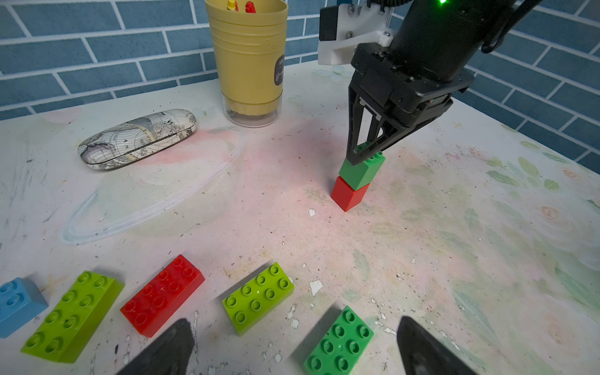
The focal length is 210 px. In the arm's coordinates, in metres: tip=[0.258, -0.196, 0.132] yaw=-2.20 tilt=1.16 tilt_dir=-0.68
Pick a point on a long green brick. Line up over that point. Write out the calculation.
Long green brick: at (61, 337)
Going straight down, the gripper lands at: (279, 353)
Offset right in the image: about -0.181 m
Offset up in the image: about 0.008 m
Image right, in the arm's axes = (cos(yaw), sin(yaw)) = (cos(-2.20), sin(-2.20)) = (-0.589, -0.808)
Image up, in the arm's axes = (-sin(yaw), cos(yaw)) = (0.808, -0.589)
Move = offset right * image right + offset up * image up = -0.181 * (-0.589, -0.808) + 0.008 * (0.808, -0.589) = (0.113, 0.142) m
New position = tip + move = (0.258, -0.196) + (0.113, 0.142) = (0.371, -0.054) m
Distance to move = sqrt(0.113^2 + 0.142^2) = 0.181 m
Lined up already (within 0.02 m)? 0.181 >= 0.02, so no
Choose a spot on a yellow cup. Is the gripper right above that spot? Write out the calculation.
Yellow cup: at (248, 35)
Going straight down, the gripper lands at: (279, 353)
Offset right in the image: about -0.061 m
Offset up in the image: about 0.315 m
Image right, in the arm's axes = (cos(yaw), sin(yaw)) = (cos(-2.20), sin(-2.20)) = (-0.589, -0.808)
Image up, in the arm's axes = (-sin(yaw), cos(yaw)) = (0.808, -0.589)
Move = offset right * image right + offset up * image up = -0.061 * (-0.589, -0.808) + 0.315 * (0.808, -0.589) = (0.290, -0.136) m
New position = tip + move = (0.258, -0.196) + (0.290, -0.136) = (0.548, -0.332) m
Distance to move = sqrt(0.290^2 + (-0.136)^2) = 0.320 m
Lined up (within 0.02 m)? 0.320 >= 0.02, so no
